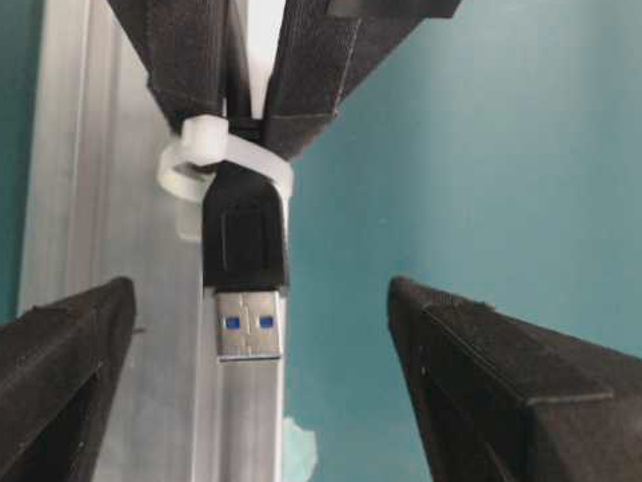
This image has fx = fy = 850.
Guess how far the surface at x=152, y=230 is from the lens. Use metres. No need to be exact. Format: JSON
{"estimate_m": 0.19}
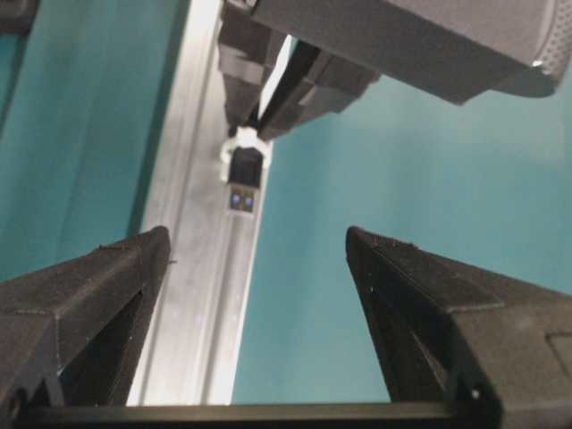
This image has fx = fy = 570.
Guess how far the surface at x=47, y=21 is from the lens. Use metres. No need to be exact. Format: JSON
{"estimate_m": 0.33}
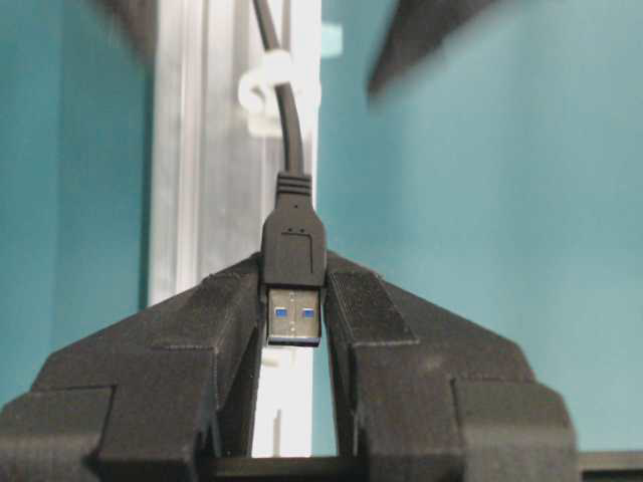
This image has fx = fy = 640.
Guess how far the surface at x=624, y=407 is from the lens. Use metres. No need to be exact. Format: JSON
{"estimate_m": 0.26}
